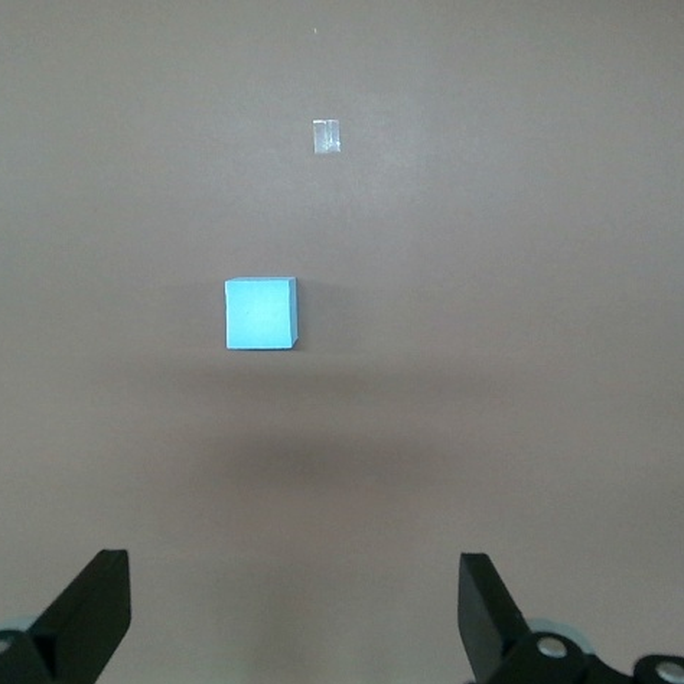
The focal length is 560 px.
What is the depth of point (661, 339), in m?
0.562
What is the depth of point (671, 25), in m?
0.505
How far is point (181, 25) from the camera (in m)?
0.513
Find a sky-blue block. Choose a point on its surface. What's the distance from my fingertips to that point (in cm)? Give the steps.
Where the fingertips would meet: at (296, 564), depth ≈ 16.4 cm
Sky-blue block: at (260, 313), depth ≈ 50.5 cm
Forward = object depth - fingertip depth = 50.5 - 16.4 = 34.1 cm
Right of the fingertips ≈ -5.4 cm
Down from the fingertips ≈ -9.7 cm
Total distance = √(forward² + right² + down²) = √(34.1² + (-5.4)² + (-9.7)²) = 35.9 cm
